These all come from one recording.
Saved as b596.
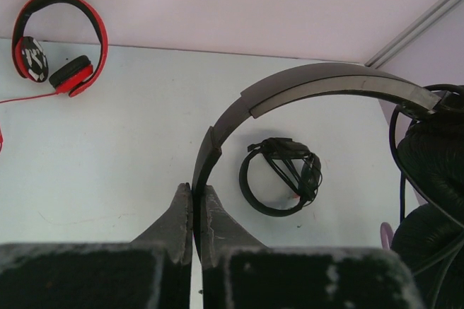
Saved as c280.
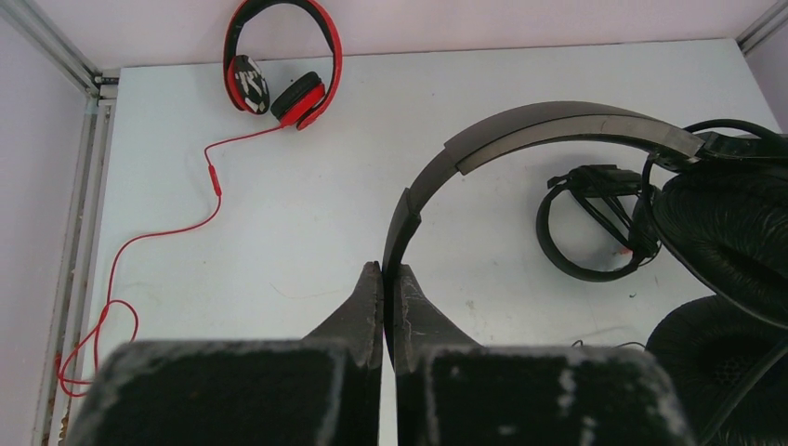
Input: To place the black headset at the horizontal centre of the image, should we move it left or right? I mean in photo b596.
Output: Left
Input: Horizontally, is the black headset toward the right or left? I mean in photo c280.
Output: Right
